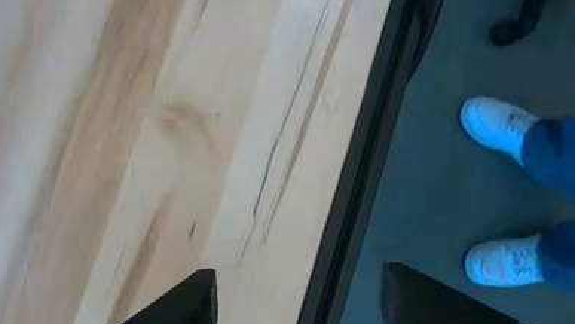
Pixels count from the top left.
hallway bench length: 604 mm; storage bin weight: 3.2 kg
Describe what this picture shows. A pale wood-grain surface with a black rail along its edge is seen from above, with a person's white shoes and blue trouser legs on the dark floor beside it and dark gripper fingers at the bottom.
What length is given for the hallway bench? 604 mm
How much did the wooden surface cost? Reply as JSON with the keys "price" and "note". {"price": null, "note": "The price can't be told from a photo."}
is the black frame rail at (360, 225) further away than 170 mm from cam Yes.
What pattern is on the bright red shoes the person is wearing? The shoes are white, not red.
